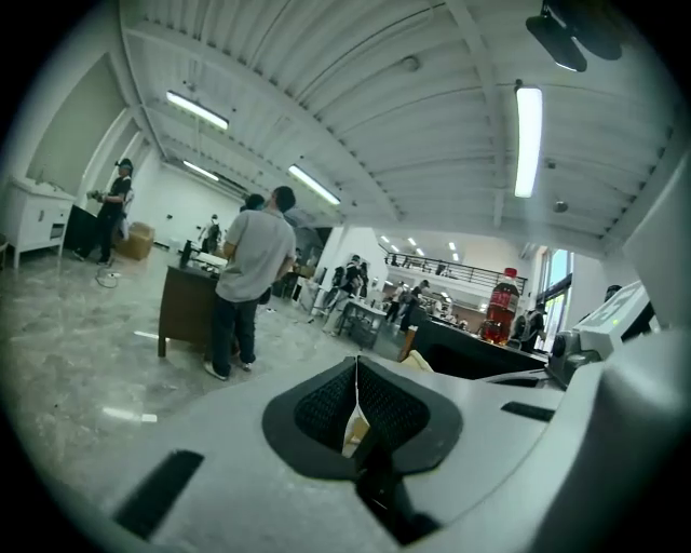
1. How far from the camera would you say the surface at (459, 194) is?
2.061 m, roughly.
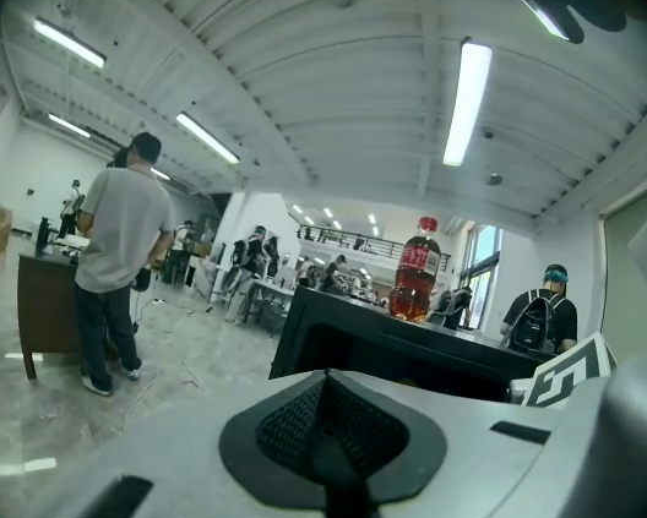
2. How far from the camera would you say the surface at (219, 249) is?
3.908 m, roughly.
